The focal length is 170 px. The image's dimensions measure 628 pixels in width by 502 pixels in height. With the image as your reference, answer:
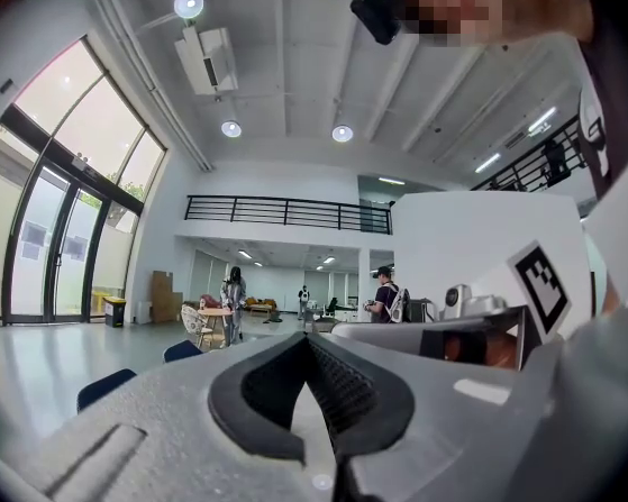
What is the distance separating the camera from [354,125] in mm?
4777

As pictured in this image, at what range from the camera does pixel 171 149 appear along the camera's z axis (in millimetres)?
3337

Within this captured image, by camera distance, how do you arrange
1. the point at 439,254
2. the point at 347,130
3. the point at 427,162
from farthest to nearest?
the point at 427,162
the point at 347,130
the point at 439,254

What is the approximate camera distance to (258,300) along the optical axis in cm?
787.7

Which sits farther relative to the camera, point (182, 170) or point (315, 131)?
point (315, 131)

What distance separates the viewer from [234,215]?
454.7 cm

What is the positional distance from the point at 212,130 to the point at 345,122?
4.316 metres

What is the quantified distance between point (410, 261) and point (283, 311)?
20.297 feet

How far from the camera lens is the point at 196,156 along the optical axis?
4.211 metres

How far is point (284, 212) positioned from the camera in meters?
4.710

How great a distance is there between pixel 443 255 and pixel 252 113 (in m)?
6.199

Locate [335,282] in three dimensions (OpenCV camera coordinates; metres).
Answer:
(1.035, 1.524, 8.094)

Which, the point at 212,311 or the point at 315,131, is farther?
the point at 315,131

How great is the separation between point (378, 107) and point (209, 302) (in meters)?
8.860

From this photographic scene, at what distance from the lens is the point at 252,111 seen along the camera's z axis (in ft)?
13.278

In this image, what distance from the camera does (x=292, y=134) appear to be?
200.52 inches

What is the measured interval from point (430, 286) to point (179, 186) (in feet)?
22.720

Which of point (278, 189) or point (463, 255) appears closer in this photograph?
point (463, 255)

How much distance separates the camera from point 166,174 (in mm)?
3403

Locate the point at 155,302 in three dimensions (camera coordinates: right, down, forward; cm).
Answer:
(-392.6, 129.1, 316.9)

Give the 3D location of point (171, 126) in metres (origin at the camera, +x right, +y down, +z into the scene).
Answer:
(-3.637, -3.239, 2.951)

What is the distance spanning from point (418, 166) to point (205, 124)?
758.7 centimetres

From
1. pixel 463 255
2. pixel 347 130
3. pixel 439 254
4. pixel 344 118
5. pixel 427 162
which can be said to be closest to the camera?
pixel 463 255
